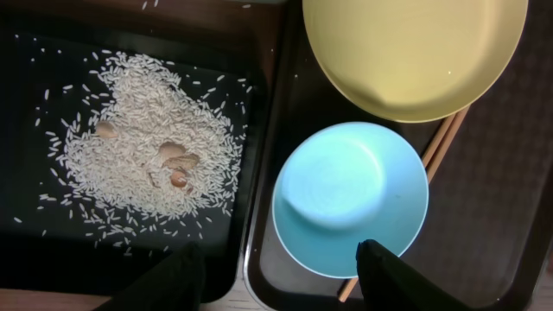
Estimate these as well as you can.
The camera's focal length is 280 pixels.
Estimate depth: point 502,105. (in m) around 0.259 m
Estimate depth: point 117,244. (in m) around 0.235 m
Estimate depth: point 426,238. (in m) around 0.272 m
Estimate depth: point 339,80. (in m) around 0.231 m
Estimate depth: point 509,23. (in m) around 0.230 m
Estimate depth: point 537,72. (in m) around 0.259 m
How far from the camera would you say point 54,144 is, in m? around 0.216 m
